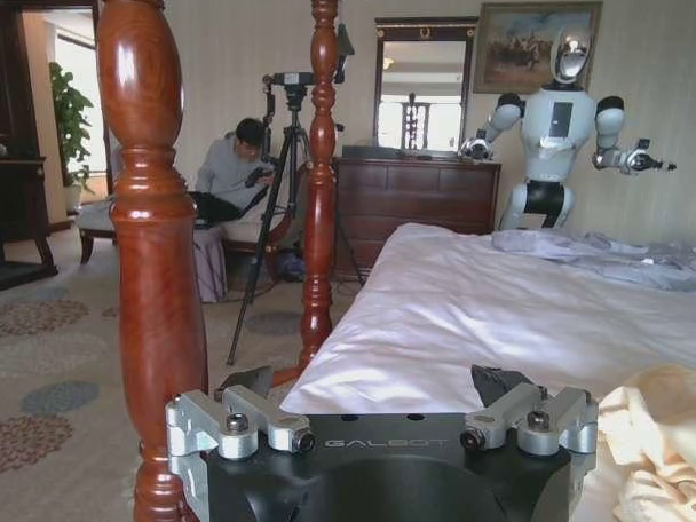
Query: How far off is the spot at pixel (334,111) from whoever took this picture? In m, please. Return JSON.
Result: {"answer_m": 3.594}
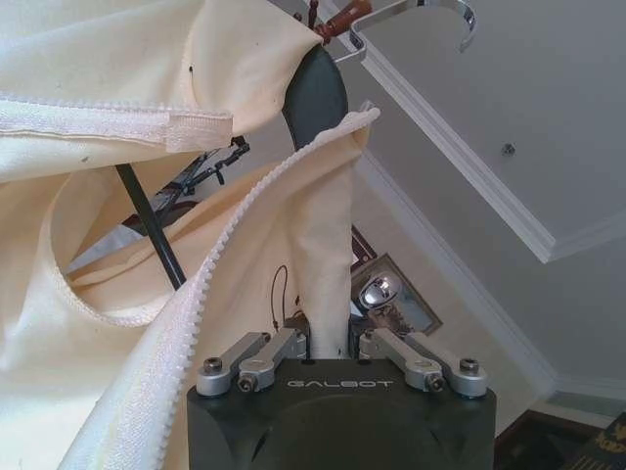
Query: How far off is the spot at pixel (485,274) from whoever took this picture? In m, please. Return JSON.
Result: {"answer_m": 3.321}
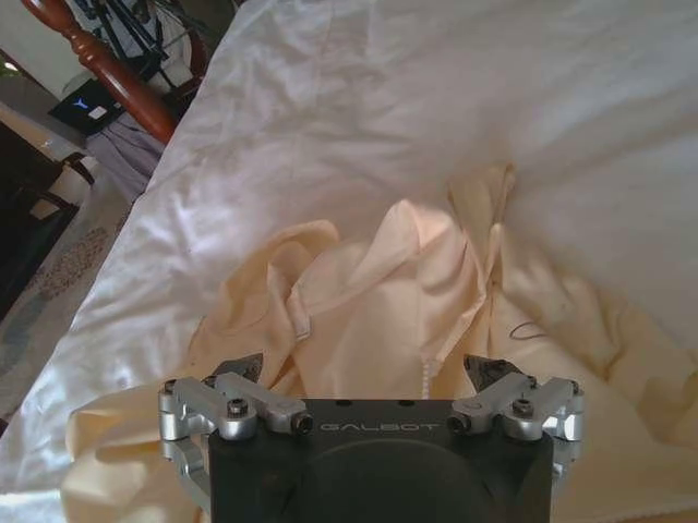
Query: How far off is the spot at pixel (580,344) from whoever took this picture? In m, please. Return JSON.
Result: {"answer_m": 0.248}
